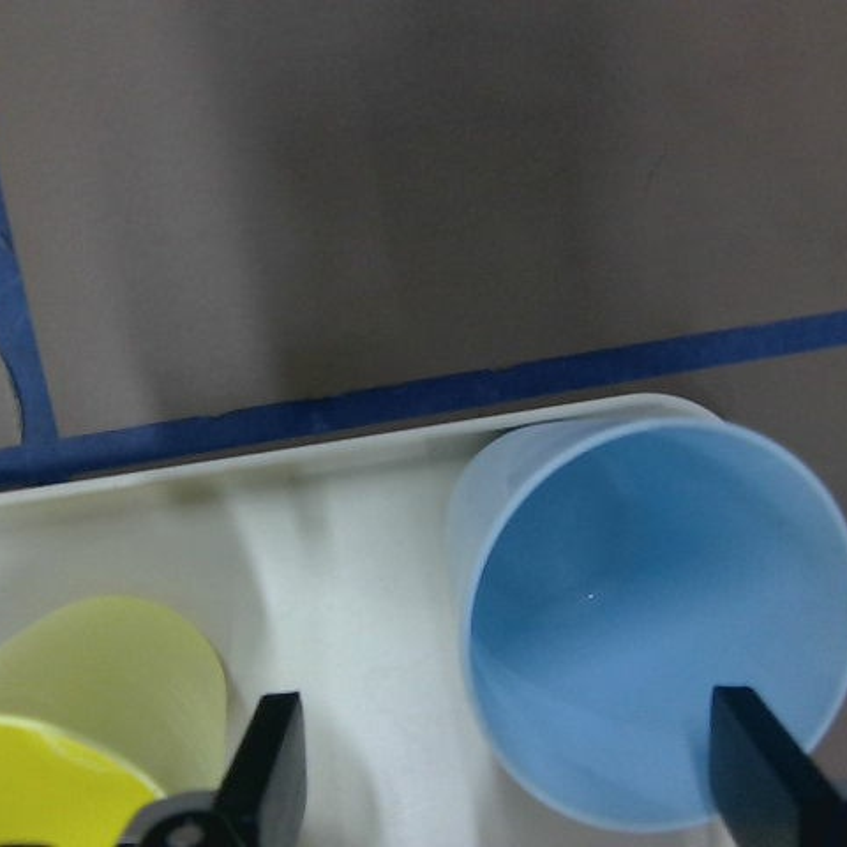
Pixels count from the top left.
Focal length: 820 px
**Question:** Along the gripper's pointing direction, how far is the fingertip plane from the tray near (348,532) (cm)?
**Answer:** 6.3 centimeters more.

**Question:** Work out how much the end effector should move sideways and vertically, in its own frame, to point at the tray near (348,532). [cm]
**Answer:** It's 3.8 centimeters to the left and 2.2 centimeters up.

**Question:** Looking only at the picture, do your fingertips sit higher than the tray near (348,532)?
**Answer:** No.

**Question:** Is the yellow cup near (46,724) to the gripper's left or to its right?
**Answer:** Pretty sure it's left.

